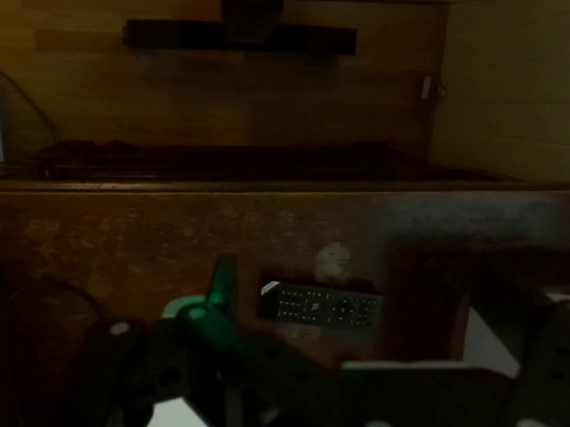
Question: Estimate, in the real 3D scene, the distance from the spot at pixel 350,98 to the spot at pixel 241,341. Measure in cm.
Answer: 125.4 centimeters

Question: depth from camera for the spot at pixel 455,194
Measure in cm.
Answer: 56.4 centimeters

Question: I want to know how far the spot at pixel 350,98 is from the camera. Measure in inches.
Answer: 50.4 inches

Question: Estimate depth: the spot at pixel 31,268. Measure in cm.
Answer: 53.5 centimeters

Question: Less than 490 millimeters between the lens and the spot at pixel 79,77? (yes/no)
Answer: No

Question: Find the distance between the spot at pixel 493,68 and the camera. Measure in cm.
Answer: 106.3 centimeters

